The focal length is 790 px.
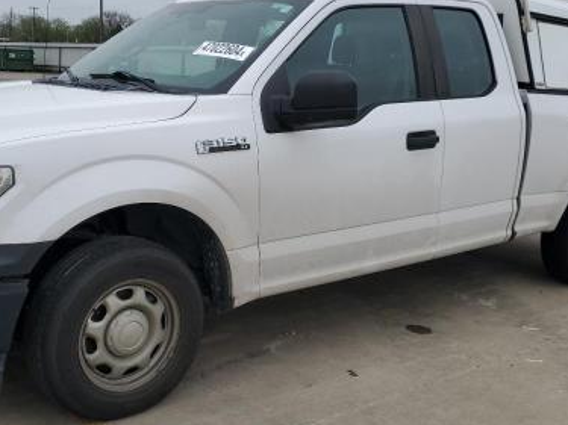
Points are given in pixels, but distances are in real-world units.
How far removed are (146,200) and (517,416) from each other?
1.99 metres

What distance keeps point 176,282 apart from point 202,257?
1.25ft

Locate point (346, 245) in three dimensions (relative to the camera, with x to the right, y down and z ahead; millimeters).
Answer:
(320, 174, 4139)

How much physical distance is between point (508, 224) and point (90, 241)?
2822 mm

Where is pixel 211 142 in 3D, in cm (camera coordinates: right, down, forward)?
(-32, -31, 351)

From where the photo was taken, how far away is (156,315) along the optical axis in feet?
11.5

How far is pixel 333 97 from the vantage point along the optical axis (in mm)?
3639

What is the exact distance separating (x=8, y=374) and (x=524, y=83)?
3565mm

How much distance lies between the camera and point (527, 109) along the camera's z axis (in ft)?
16.4

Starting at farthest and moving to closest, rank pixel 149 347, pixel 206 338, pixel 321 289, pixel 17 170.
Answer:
1. pixel 321 289
2. pixel 206 338
3. pixel 149 347
4. pixel 17 170

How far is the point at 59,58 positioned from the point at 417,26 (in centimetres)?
4994

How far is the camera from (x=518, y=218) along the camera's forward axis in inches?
202

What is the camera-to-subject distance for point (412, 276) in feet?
19.6

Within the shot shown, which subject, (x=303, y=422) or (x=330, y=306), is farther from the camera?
(x=330, y=306)

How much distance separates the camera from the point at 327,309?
5121mm

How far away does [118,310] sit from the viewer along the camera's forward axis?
335 cm

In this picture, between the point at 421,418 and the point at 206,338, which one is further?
the point at 206,338

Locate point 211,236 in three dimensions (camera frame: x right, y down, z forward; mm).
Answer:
(-340, 113, 3696)

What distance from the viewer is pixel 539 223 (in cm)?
534

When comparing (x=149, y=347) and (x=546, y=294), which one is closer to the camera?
(x=149, y=347)

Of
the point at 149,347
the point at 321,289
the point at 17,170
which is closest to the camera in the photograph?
the point at 17,170

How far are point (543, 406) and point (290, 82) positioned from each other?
1.98 meters

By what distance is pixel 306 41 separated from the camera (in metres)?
3.94
